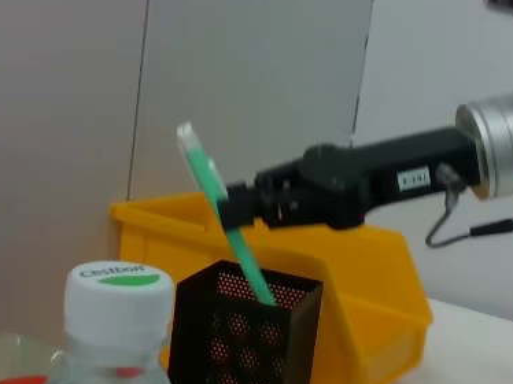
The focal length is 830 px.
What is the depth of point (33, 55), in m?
0.537
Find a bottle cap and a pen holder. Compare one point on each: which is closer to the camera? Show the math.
Bottle cap: pixel (118, 301), depth ≈ 23.2 cm
Pen holder: pixel (240, 351), depth ≈ 47.7 cm
Comparison: 23.2 < 47.7
Answer: bottle cap
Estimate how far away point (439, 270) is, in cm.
95.3
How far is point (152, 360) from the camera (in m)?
0.245
